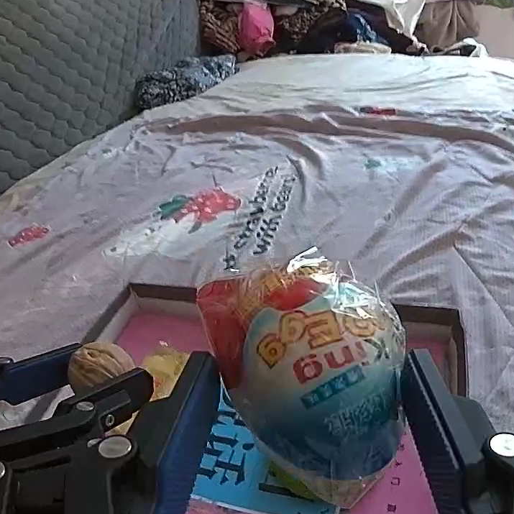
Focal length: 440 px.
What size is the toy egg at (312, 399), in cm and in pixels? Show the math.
Physical size ≈ 5.2 cm
Edges: (268, 453), (390, 306)
Size in pixels = √((390 - 268)² + (453 - 306)²) = 191 px
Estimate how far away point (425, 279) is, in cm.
40.2
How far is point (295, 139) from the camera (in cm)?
71.1
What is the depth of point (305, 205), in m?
0.531
